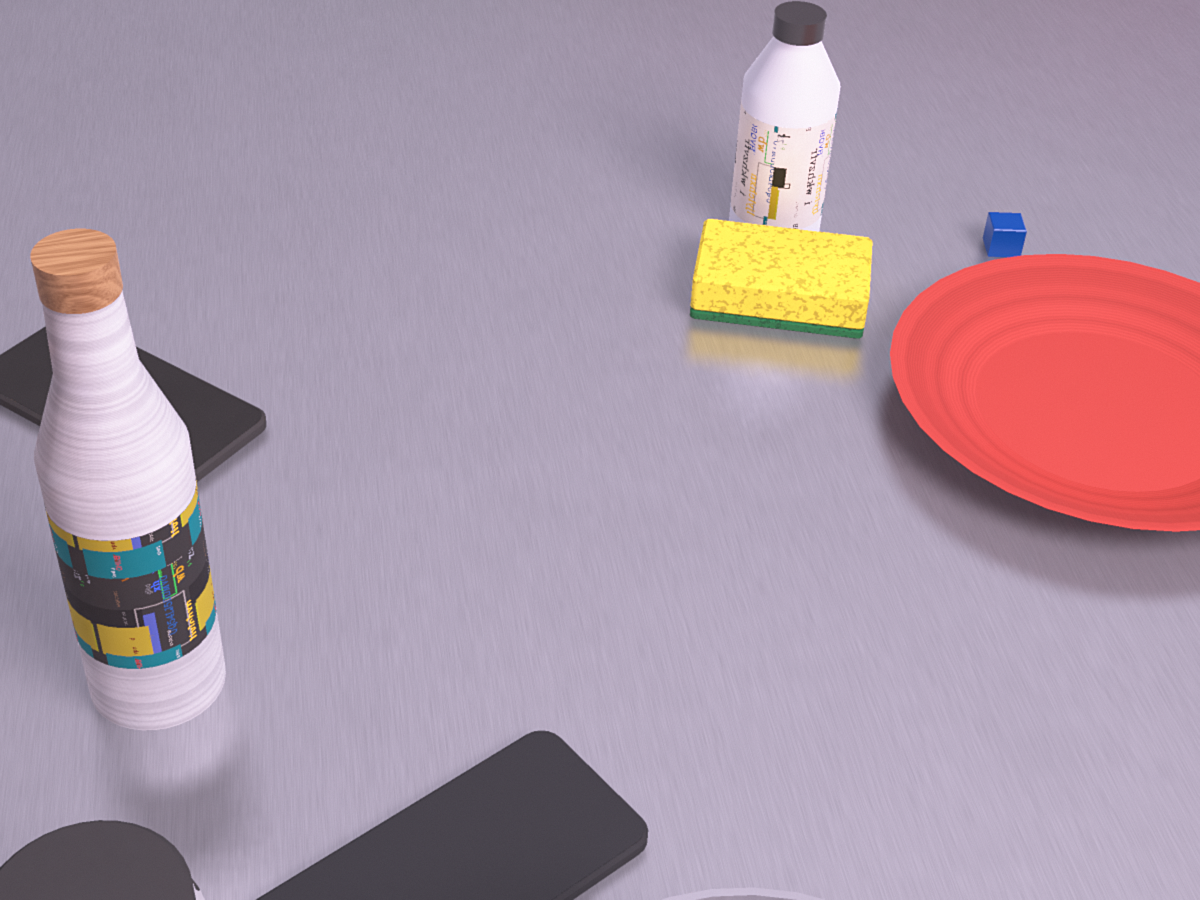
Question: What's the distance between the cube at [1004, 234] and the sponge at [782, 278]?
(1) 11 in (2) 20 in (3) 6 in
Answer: 3

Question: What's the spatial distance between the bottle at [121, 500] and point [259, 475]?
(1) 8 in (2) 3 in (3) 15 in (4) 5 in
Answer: 1

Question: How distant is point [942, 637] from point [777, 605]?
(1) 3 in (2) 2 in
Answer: 1

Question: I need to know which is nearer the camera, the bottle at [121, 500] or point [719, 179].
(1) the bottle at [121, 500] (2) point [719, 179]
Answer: 1

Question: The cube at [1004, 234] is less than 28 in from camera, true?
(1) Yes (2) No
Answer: 2

